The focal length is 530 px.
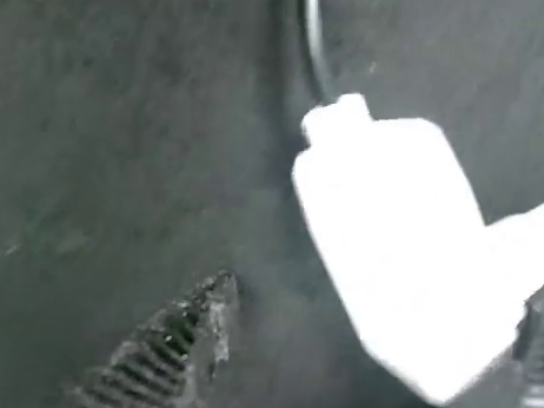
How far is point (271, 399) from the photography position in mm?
130

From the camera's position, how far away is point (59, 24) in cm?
10.9

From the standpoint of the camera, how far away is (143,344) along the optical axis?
0.320 ft

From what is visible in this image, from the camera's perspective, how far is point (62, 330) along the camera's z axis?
0.399 ft

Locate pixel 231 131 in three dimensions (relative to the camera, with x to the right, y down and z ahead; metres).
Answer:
(-0.009, -0.016, 0.116)

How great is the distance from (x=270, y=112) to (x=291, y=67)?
0.010 meters

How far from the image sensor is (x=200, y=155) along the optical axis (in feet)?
0.382

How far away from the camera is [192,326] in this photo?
0.340 ft

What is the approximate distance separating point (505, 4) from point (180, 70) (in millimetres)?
71

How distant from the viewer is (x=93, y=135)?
114mm

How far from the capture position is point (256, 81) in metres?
0.114

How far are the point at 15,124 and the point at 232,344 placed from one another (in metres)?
0.067

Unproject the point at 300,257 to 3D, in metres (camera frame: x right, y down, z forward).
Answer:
(0.007, 0.012, 0.124)

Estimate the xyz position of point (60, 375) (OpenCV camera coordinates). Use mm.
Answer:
(-49, 40, 124)

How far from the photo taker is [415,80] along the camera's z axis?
118 mm

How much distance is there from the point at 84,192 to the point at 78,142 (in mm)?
11

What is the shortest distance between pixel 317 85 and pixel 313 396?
0.075m

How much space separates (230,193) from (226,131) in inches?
0.54
